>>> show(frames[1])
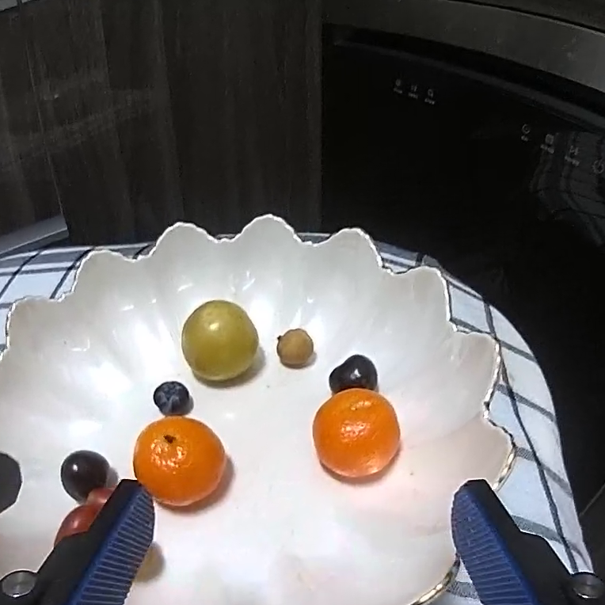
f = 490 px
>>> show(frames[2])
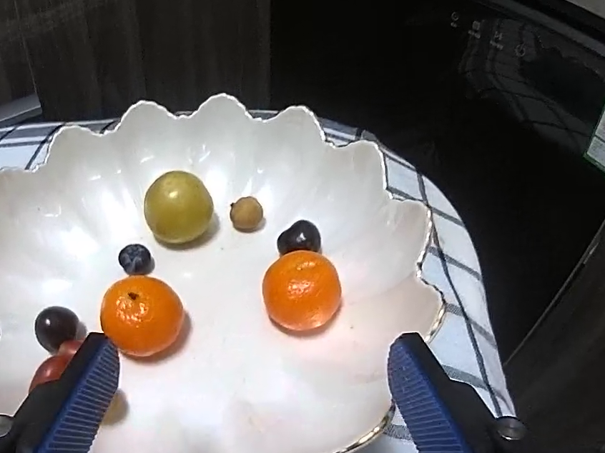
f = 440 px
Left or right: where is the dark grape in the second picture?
left
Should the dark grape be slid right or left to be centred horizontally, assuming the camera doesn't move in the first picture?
right
